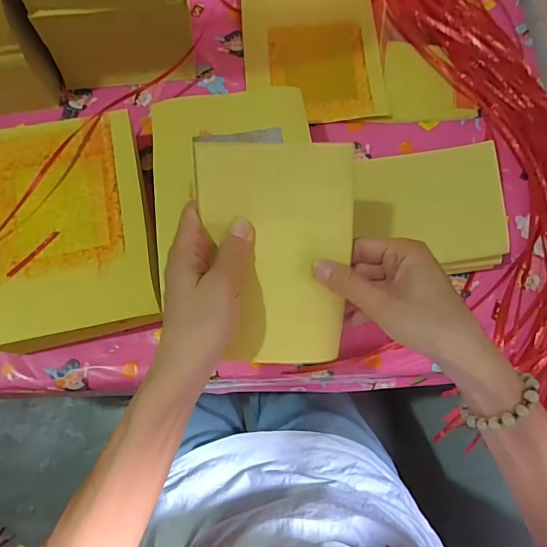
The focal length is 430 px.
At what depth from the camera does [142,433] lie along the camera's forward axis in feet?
0.89

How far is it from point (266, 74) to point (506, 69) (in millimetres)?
295

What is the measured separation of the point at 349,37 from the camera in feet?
1.82

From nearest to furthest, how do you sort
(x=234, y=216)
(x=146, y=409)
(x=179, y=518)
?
(x=146, y=409)
(x=234, y=216)
(x=179, y=518)

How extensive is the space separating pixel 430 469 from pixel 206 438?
1.829 ft

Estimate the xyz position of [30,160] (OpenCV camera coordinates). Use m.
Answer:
(-0.254, -0.118, 0.445)

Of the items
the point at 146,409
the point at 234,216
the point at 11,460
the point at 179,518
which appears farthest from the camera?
the point at 11,460

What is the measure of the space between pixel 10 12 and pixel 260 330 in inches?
15.61

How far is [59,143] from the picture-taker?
17.72 inches

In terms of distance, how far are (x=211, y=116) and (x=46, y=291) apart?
0.24m

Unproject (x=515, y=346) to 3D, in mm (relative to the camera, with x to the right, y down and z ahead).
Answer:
(252, 75, 444)

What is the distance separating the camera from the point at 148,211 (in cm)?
43.3

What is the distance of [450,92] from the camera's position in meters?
0.53

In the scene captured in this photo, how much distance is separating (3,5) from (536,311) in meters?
0.61

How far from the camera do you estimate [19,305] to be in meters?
0.40

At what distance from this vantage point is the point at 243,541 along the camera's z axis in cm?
42.2

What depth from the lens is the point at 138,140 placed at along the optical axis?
1.656 ft

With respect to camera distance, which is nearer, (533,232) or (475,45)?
(533,232)

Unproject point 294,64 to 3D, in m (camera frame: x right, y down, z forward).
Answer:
(0.026, -0.266, 0.545)

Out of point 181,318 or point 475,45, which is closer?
point 181,318

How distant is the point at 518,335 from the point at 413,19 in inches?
16.38

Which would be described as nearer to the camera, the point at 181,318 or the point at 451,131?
the point at 181,318

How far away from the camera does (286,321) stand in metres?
0.32
